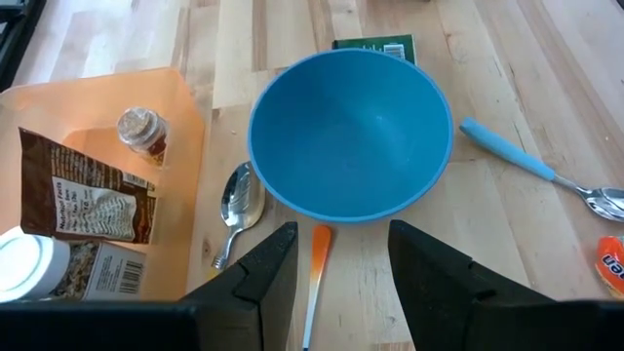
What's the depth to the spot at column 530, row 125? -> Roughly 29.1 cm from the viewpoint.
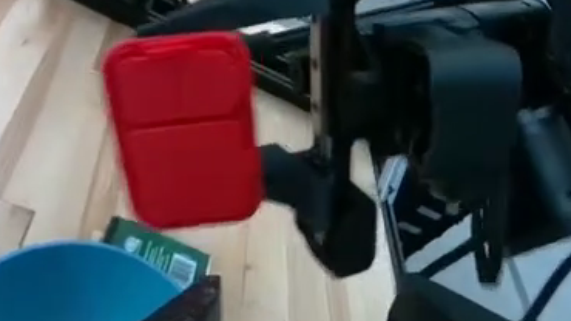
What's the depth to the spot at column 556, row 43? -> Roughly 22.6 cm from the viewpoint.
